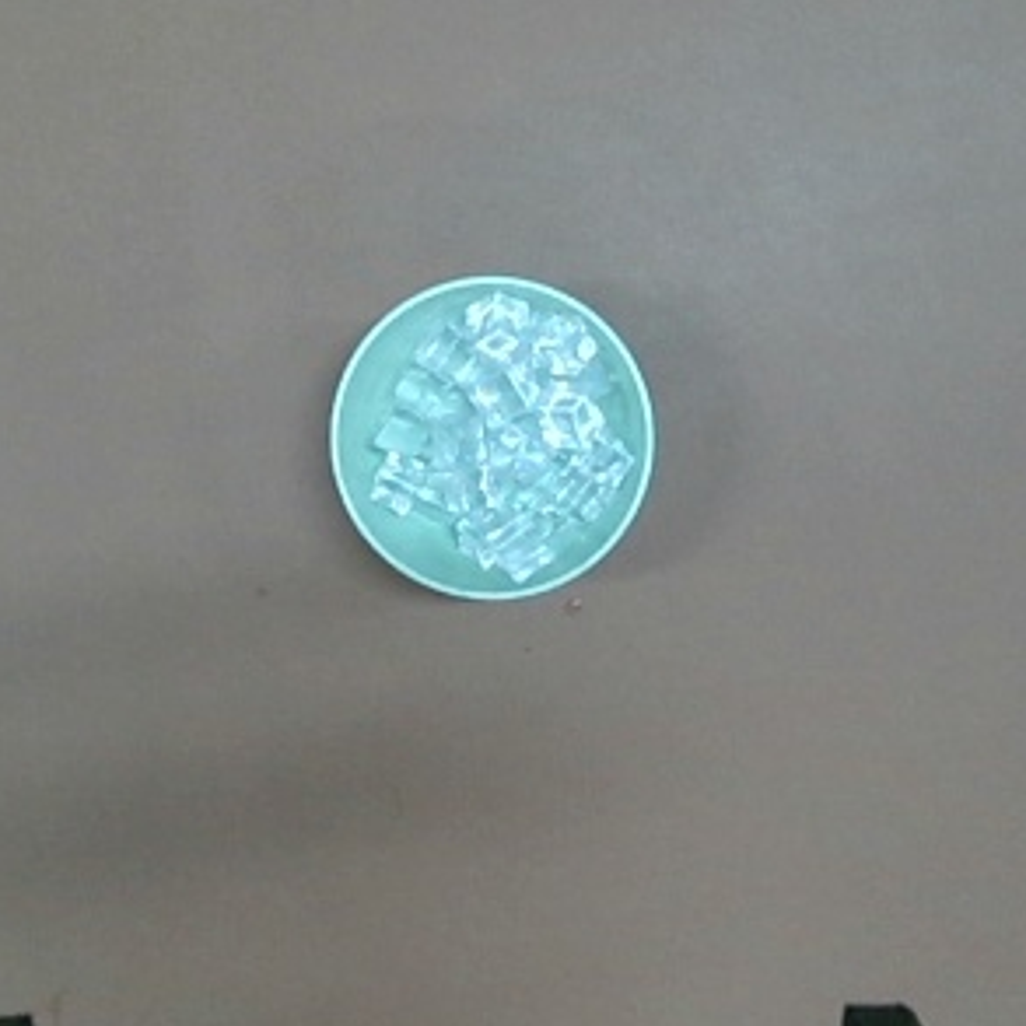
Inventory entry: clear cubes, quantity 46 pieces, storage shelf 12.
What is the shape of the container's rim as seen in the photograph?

Circular

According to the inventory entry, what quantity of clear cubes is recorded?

46 pieces

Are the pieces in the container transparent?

Yes, the pieces are transparent.

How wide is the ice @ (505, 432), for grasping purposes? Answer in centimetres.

10.4 cm

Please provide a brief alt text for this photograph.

Bowl of clear pieces on a grey-brown surface

